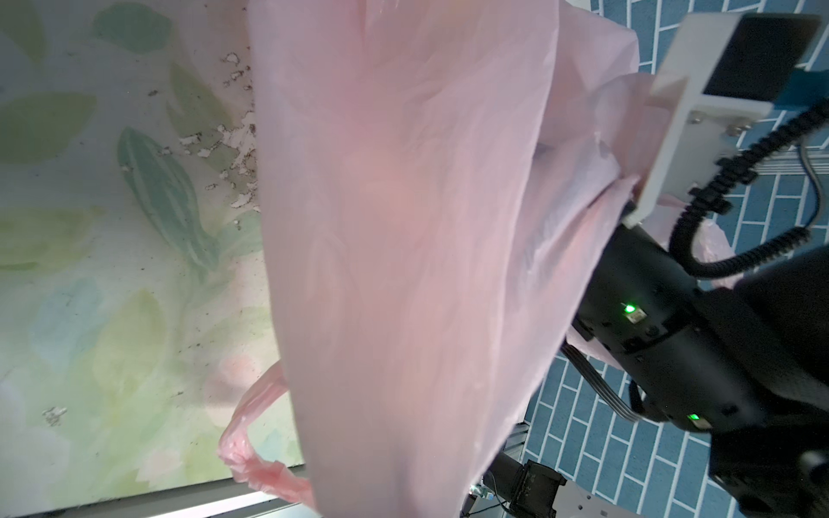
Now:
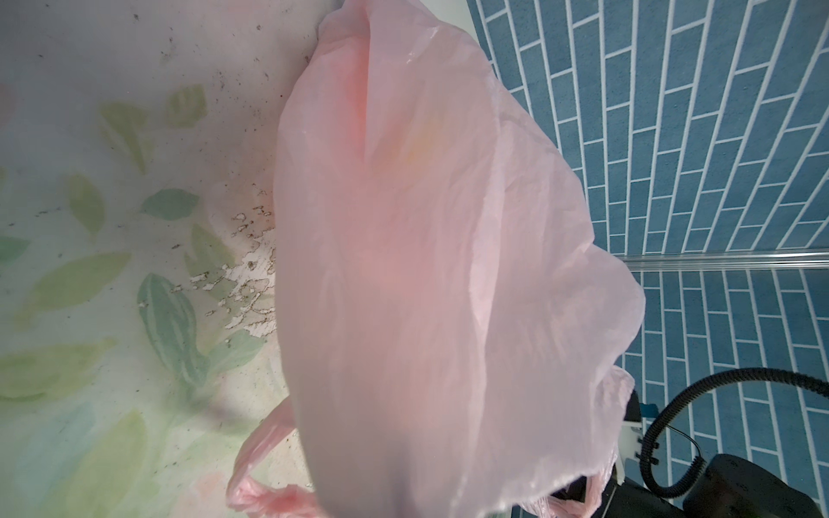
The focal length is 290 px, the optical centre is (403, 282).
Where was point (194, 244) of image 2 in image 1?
[176, 92]
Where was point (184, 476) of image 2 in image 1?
[210, 356]
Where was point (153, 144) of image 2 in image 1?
out of view
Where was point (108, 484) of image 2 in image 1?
[132, 359]
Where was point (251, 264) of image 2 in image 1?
[254, 129]
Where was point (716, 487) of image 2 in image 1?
moved
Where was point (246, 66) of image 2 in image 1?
out of view
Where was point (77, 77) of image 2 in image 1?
out of view
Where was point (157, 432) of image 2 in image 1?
[174, 313]
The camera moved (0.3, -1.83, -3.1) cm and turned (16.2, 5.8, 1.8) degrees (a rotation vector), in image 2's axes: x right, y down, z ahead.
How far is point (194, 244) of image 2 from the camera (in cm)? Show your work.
Same point in image 1: (176, 92)
Lens distortion: small, but non-square pixels can throw off triangulation
Depth ≈ 17.2 cm
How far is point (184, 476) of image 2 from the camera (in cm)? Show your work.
Same point in image 1: (210, 356)
Lens distortion: small, but non-square pixels can throw off triangulation
Depth ≈ 16.9 cm
